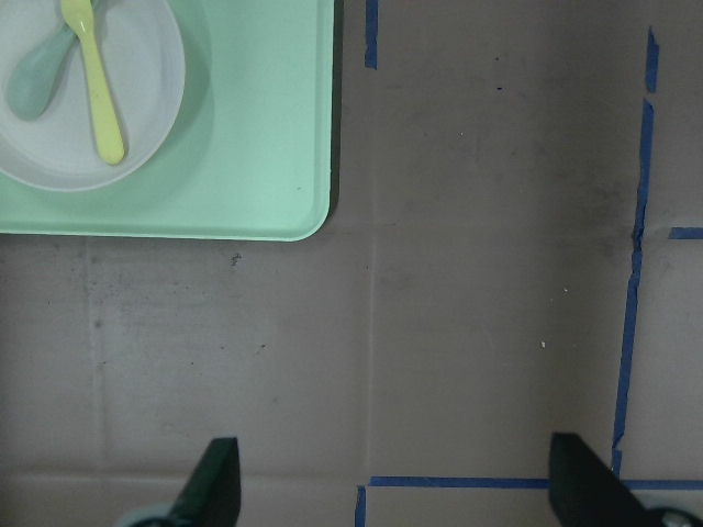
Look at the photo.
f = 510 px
1. How much left-right adjustment before the fingers are lined up with the plate seen at (47, 153) (cm)? Use signs: + is right.
-27.5
2. How much left-right adjustment before the fingers are lined up with the spoon seen at (33, 82) (cm)? Count right as positive.
-28.1
3. Estimate depth: the spoon seen at (33, 82). Measure in cm.
42.1
4. Teleop check — nudging the hand 50 cm forward, would it still be short of the plate seen at (47, 153)? (Y/N)
N
